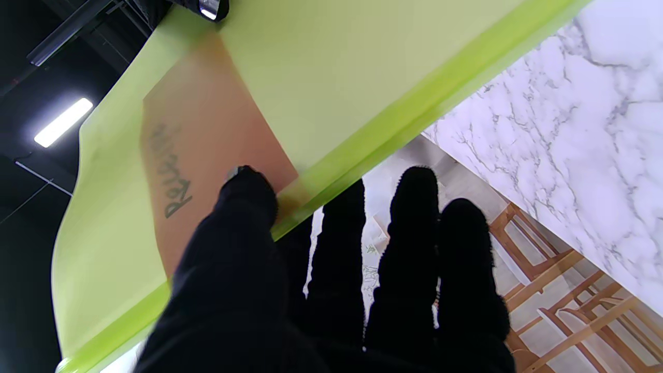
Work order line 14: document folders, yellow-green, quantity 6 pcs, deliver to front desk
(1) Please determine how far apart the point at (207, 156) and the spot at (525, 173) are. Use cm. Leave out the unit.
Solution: 37.0
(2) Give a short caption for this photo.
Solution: Dark gripper fingers holding a yellow-green folder
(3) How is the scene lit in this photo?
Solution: A bright white ceiling light shows against a dark ceiling, while the tabletop and floor look well lit.
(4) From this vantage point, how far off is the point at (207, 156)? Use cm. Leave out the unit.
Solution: 15.4
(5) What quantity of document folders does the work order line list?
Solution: 6 pcs
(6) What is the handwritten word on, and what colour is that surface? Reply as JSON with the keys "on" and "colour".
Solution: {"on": "a piece of paper or label on the folder", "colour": "orange"}
